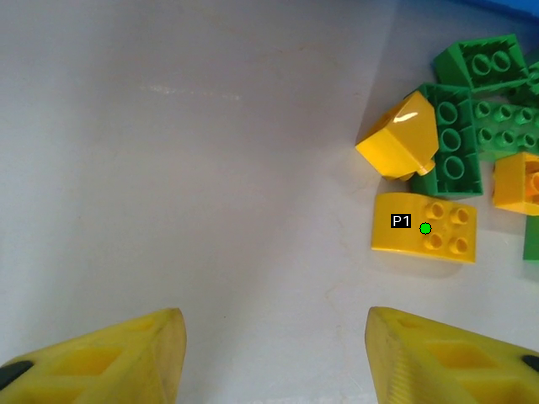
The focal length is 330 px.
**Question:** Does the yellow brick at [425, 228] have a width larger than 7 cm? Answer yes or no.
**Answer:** No

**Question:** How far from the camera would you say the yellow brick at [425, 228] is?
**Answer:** 17.2 cm, roughly.

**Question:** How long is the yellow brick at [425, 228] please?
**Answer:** 5.7 cm end to end.

